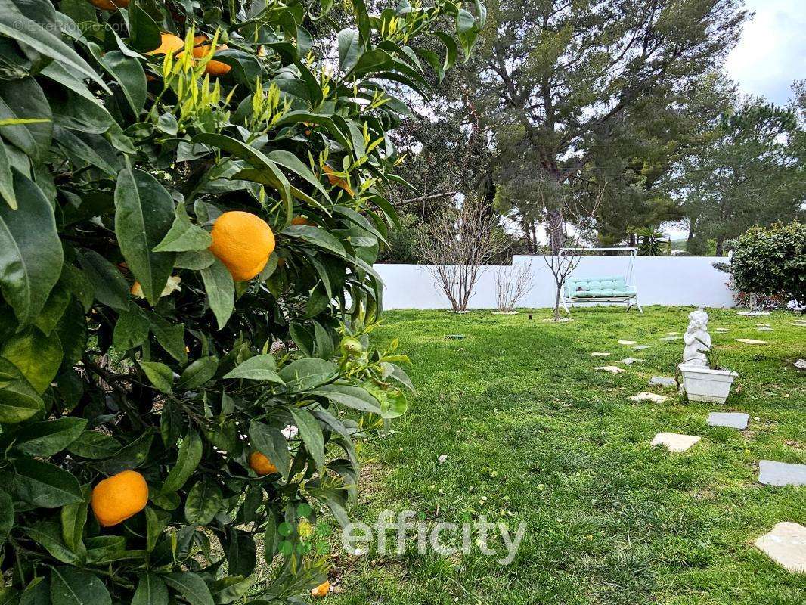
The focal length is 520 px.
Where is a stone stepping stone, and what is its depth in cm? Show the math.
Pixel: (674, 442)
Endpoints: (652, 440), (698, 440)
Size in pixels = 698 - 652 = 46 px
Real size: about 33.7 cm
Depth = focal length * real size / size in pixels = 520 * 33.7 / 46 = 381.0 cm
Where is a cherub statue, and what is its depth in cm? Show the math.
Pixel: (696, 339)
Endpoints: (695, 364), (699, 308)
Size in pixels = sqrt((699 - 695)^2 + (364 - 308)^2) = 56 px
Real size: about 51.2 cm
Depth = focal length * real size / size in pixels = 520 * 51.2 / 56 = 475.4 cm
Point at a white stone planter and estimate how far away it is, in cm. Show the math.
Pixel: (707, 383)
Endpoints: (683, 378), (730, 388)
Size in pixels = sqrt((730 - 683)^2 + (388 - 378)^2) = 48 px
Real size: about 41.7 cm
Depth = focal length * real size / size in pixels = 520 * 41.7 / 48 = 451.8 cm
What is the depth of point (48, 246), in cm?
108.7
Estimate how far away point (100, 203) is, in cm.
119.2
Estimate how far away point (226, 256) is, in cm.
121.8
